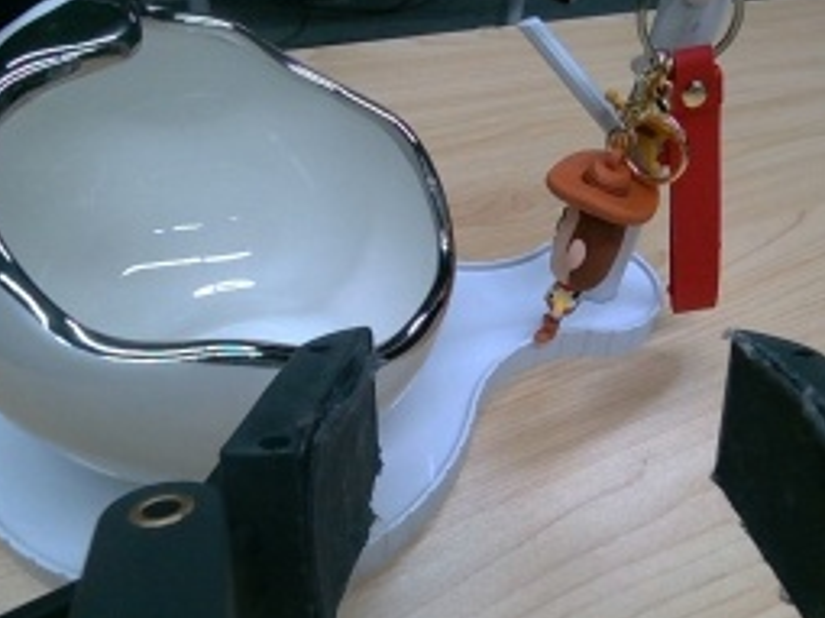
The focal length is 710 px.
Can you measure the bowl near (179, 215) to the red strap near (693, 241)? Report lengths in millimetres.
178 mm
How far does the camera sit from the orange hat? Report lengths in millimetres.
222 mm
Measure the orange hat for me, longest side. Report lengths in millimetres.
35 mm
